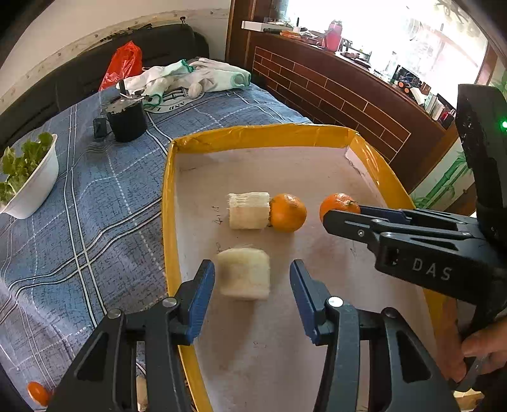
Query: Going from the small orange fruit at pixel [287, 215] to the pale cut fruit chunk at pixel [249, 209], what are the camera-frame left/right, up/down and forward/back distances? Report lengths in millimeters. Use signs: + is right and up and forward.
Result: -31, +4, +0
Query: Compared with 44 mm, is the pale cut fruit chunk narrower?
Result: yes
